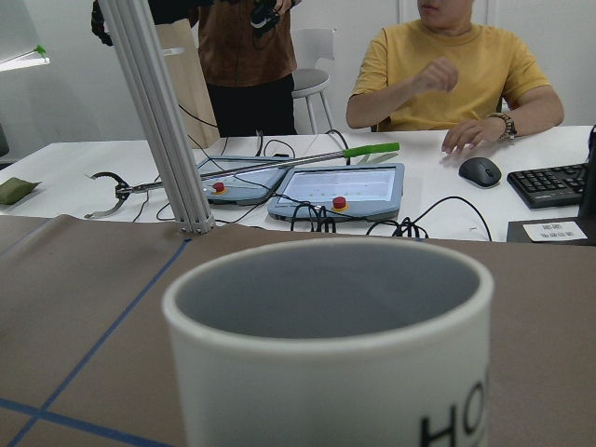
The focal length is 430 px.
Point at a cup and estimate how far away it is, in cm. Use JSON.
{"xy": [336, 342], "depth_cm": 8.8}
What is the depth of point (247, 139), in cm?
146.6
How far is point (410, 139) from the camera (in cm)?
125.2
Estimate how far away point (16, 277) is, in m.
0.778
